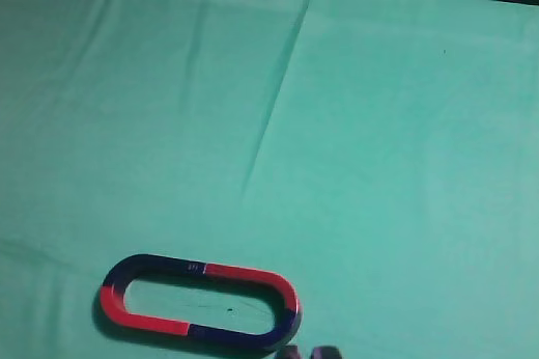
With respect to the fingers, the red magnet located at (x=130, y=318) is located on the left.
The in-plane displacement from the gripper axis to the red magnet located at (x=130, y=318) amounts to 13.3 cm to the left and 15.7 cm down.
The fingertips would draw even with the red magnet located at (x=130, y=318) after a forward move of 24.2 cm.
